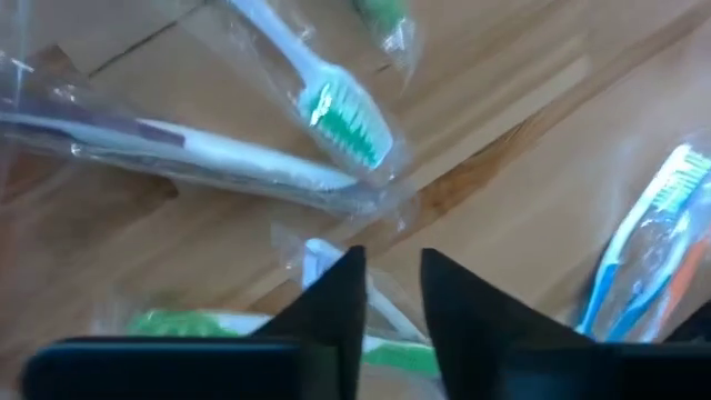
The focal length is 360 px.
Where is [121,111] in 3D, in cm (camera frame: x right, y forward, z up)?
(-5.6, 8.4, 2.1)

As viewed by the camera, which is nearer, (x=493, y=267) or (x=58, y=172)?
(x=58, y=172)

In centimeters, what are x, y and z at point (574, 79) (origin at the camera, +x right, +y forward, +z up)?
(8.7, 14.4, 5.0)

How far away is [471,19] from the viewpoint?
0.380 ft

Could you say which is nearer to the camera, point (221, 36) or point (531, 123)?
point (221, 36)

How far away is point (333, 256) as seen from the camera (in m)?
0.12

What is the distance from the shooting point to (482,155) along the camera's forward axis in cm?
13.8

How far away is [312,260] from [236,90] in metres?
0.06

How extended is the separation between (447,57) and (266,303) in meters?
0.10

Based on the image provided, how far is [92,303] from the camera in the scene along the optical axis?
0.10 metres

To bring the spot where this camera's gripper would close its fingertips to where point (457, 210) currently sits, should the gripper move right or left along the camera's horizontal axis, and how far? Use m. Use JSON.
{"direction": "right", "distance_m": 0.029}

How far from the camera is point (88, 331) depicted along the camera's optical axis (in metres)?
0.10

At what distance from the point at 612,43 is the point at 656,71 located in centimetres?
3.7

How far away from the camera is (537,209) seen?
163 millimetres

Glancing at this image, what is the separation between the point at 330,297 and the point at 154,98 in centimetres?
6.3

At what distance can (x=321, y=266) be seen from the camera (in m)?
0.12

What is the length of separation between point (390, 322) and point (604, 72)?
5.42 inches

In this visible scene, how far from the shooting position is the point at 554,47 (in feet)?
0.44

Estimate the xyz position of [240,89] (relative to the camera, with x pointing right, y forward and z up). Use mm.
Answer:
(-31, 93, 30)

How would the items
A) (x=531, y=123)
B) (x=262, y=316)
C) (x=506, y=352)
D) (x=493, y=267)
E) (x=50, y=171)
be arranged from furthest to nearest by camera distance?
(x=493, y=267)
(x=531, y=123)
(x=262, y=316)
(x=50, y=171)
(x=506, y=352)

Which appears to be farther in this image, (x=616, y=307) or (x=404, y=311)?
(x=616, y=307)

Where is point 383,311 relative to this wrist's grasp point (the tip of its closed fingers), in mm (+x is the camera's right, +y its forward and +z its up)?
(0, 35, -25)

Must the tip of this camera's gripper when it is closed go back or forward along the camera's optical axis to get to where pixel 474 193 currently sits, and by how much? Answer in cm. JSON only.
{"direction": "forward", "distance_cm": 3.4}

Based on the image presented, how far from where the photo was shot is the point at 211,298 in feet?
0.37

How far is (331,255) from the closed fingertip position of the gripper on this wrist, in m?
0.02

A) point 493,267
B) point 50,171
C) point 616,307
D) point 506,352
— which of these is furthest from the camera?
point 616,307

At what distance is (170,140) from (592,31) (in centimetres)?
15.5
